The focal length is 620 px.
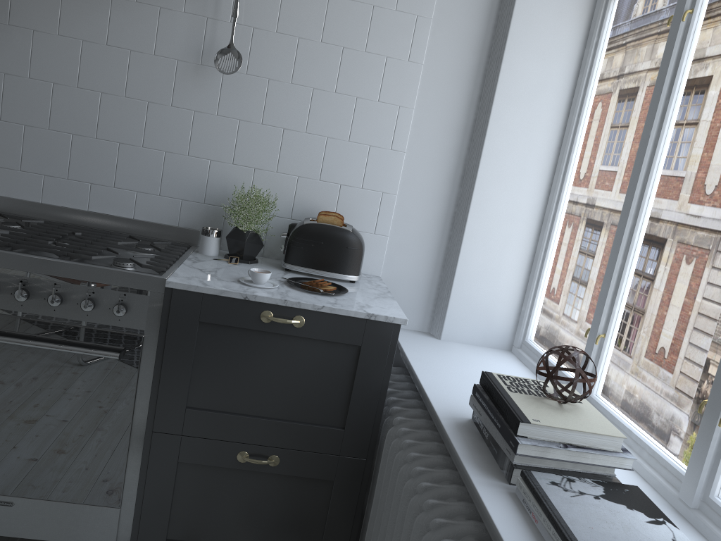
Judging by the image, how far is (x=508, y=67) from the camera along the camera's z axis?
2.31 meters

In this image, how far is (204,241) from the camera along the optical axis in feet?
7.43

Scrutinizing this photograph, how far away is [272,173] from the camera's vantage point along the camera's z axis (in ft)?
7.83

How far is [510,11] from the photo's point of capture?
2288 mm

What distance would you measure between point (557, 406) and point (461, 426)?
265 millimetres

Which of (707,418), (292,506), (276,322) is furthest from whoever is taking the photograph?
(292,506)

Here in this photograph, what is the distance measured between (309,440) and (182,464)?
0.40 metres

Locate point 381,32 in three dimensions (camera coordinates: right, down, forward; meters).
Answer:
(0.08, -0.89, 2.33)

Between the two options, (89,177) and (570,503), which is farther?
(89,177)

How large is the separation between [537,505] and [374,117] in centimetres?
158

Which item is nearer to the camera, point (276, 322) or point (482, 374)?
point (482, 374)

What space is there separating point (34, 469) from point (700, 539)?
5.90ft

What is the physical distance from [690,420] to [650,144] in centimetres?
79

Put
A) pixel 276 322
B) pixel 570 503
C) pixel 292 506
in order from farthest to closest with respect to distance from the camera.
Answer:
pixel 292 506
pixel 276 322
pixel 570 503

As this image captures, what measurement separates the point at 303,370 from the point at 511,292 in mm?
987

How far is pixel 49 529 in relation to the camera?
193 centimetres

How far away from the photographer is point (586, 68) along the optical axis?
230cm

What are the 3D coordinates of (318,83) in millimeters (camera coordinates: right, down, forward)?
(-157, -700, 2339)

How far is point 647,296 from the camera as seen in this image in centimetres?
175

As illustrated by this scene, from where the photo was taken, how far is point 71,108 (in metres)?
2.27

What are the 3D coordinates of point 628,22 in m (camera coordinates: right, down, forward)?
(0.91, -0.84, 2.12)

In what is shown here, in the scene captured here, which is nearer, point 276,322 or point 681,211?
point 681,211

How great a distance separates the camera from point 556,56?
7.63 feet
